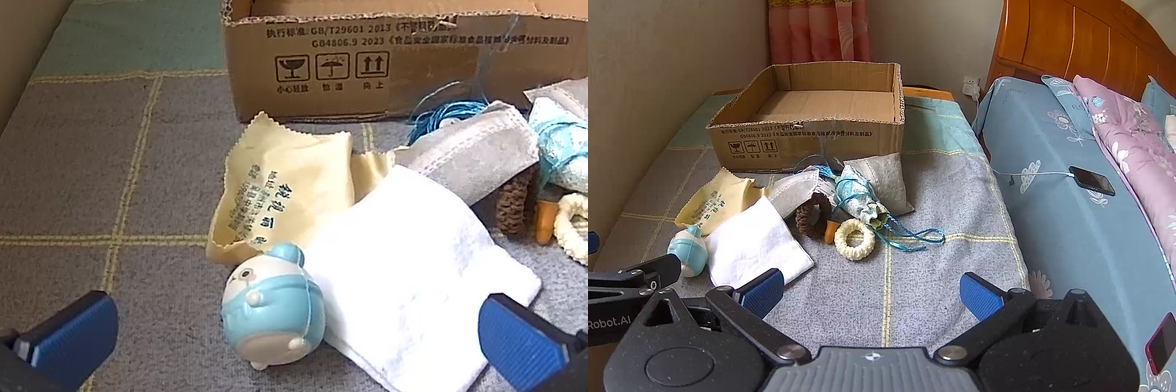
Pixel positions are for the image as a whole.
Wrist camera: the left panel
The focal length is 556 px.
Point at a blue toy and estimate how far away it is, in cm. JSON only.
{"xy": [272, 307], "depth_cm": 21.9}
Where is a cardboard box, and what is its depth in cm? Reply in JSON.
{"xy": [417, 54], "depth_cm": 32.3}
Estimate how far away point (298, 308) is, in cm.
22.0
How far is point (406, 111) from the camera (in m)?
0.36
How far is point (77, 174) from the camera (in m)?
0.33
